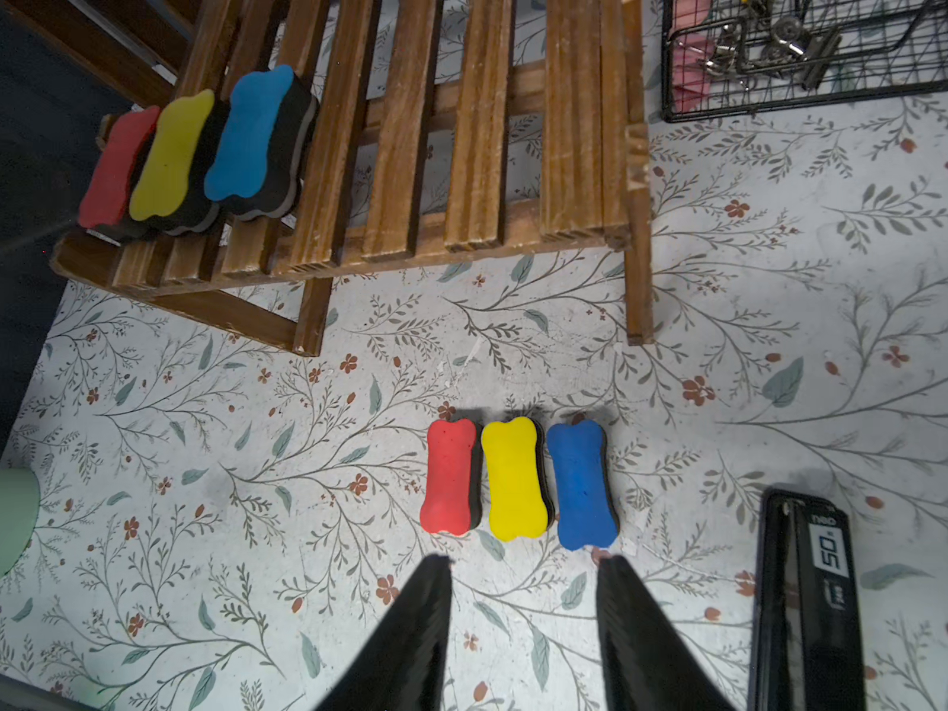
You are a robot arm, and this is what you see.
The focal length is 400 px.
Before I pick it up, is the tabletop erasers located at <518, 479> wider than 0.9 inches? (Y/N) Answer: Y.
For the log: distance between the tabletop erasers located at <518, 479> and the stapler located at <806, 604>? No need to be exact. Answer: About 6 inches.
